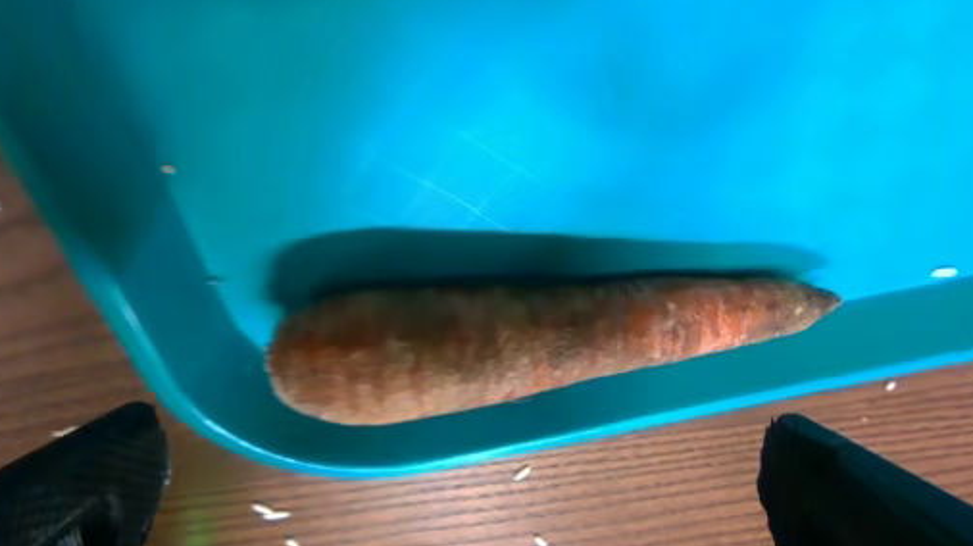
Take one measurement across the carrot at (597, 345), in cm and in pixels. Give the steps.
Physical size ≈ 11.2 cm
Edge pixels: (266, 360), (779, 338)
Size in pixels = √((779 - 266)² + (360 - 338)²) = 513 px
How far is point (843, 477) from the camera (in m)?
0.08
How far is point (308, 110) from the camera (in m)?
0.11
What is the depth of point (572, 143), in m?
0.12
